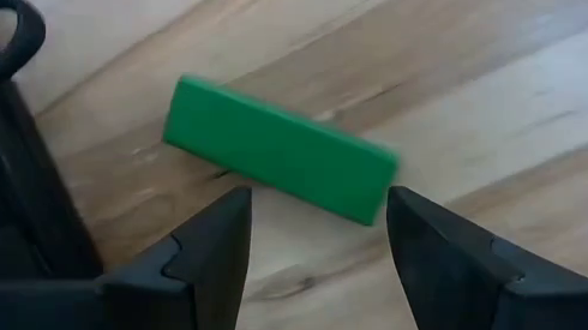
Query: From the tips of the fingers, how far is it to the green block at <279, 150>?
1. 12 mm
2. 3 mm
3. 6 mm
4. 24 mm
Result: 4
